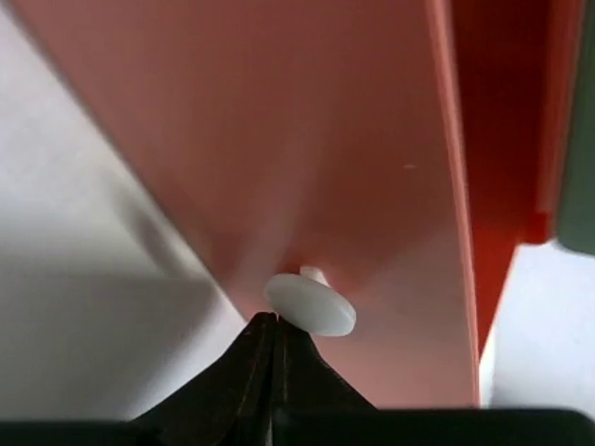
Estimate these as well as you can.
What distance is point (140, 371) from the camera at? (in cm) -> 12.9 cm
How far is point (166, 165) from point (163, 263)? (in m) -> 0.030 m
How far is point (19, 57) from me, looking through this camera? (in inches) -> 3.6 in
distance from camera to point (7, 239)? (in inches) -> 3.7 in
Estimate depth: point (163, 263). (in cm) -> 13.1 cm
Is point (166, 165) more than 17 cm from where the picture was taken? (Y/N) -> N
